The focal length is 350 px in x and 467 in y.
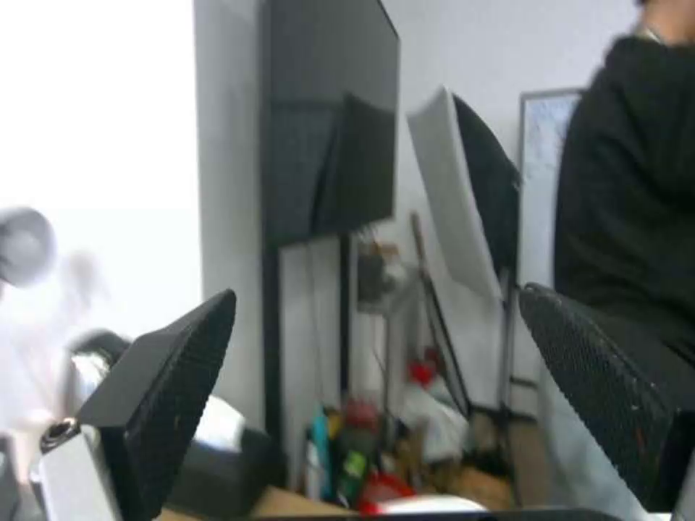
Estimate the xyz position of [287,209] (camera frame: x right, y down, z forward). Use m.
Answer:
(-0.141, -0.083, 0.786)

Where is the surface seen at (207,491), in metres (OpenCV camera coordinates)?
(-0.281, 0.345, 0.688)

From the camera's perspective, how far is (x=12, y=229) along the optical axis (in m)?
0.674

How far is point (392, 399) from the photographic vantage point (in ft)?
6.407

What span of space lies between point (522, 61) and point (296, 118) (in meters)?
2.305

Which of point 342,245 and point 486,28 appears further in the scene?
point 486,28

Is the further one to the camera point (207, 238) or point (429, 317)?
point (429, 317)

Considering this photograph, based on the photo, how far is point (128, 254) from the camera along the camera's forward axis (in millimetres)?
847

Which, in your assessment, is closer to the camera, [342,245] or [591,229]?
[591,229]

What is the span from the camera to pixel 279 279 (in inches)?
33.39

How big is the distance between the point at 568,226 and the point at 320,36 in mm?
699

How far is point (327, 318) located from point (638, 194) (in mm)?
859

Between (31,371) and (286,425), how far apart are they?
30.37 inches

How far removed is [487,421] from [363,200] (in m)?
1.818

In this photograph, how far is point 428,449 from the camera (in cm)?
202.5

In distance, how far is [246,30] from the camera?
0.846m

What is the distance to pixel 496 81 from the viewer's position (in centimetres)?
250.9

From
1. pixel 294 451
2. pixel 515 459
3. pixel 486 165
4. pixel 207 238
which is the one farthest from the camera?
pixel 515 459

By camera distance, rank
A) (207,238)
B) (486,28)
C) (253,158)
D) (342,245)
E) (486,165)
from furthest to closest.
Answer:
1. (486,28)
2. (486,165)
3. (342,245)
4. (253,158)
5. (207,238)

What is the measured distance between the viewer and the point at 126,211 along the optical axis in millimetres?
828

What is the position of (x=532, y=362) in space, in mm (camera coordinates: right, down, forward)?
(1284, 550, 2464)

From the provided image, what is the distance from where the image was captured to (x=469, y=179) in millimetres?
1494

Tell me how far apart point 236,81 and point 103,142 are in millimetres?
333
